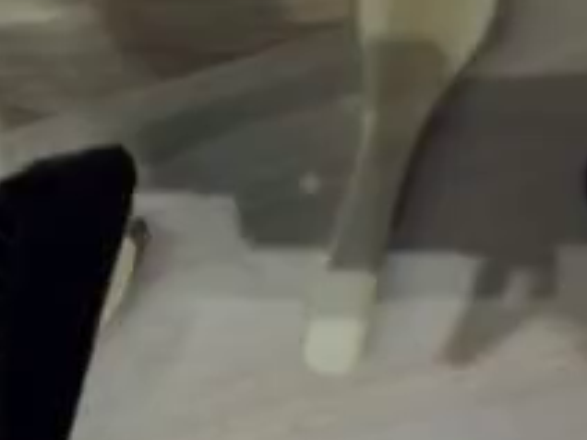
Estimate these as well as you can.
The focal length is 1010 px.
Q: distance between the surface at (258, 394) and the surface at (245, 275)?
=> 0.036m
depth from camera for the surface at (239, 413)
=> 0.253m
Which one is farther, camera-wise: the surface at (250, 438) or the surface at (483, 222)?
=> the surface at (250, 438)
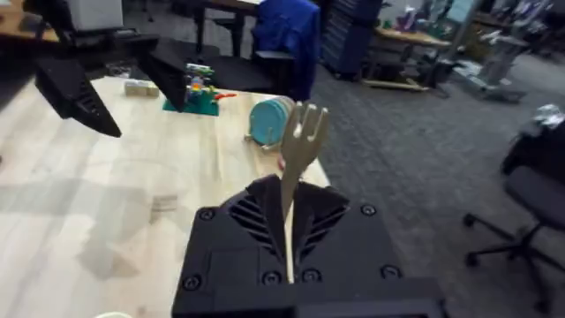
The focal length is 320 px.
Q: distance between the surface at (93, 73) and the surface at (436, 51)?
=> 4.969m
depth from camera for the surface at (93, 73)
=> 0.423m
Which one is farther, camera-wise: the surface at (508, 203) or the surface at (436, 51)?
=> the surface at (436, 51)
